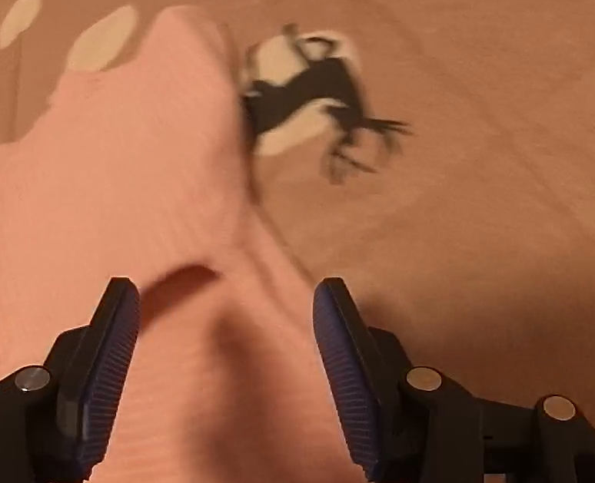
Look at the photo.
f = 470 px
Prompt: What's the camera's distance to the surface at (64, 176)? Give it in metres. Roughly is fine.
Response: 0.23

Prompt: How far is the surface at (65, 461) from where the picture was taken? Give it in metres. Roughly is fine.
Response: 0.07

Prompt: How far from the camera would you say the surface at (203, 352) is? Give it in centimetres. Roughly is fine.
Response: 16

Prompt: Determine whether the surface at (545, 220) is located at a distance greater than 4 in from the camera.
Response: yes

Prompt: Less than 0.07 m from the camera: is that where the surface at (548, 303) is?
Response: no

